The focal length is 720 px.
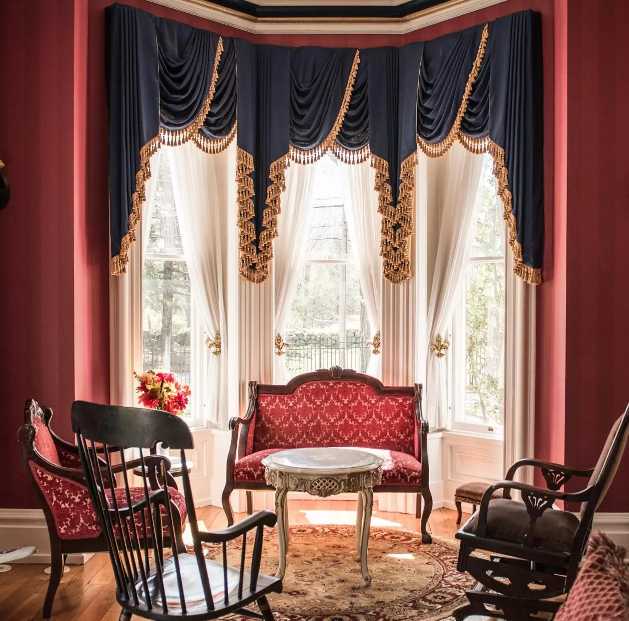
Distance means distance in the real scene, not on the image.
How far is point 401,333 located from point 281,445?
3.91ft

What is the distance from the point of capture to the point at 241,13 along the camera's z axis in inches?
202

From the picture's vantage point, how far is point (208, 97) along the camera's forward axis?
16.0 feet

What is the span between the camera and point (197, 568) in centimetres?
282

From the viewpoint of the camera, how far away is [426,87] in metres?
5.03

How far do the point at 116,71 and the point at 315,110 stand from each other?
1406 millimetres

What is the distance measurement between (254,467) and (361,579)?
1052 mm

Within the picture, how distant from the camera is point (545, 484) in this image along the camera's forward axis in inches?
176

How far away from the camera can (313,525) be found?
15.7 feet

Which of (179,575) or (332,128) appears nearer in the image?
(179,575)

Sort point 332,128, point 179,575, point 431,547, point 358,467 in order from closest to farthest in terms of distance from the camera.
point 179,575, point 358,467, point 431,547, point 332,128

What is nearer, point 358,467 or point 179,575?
point 179,575

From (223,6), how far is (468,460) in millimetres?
3666

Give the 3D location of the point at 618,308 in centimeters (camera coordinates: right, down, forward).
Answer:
(173, -1, 411)

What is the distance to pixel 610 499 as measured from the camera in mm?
4098

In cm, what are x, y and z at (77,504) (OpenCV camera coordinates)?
(-111, 91, 329)

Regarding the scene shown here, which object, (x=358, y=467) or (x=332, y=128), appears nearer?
(x=358, y=467)

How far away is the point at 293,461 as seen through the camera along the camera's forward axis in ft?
12.3

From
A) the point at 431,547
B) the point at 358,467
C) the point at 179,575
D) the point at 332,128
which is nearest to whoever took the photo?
the point at 179,575

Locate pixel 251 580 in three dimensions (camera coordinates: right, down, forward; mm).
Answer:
(-228, 980, 2554)

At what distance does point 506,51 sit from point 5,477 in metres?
4.00

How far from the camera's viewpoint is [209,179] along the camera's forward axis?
5246mm

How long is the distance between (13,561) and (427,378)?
305 centimetres
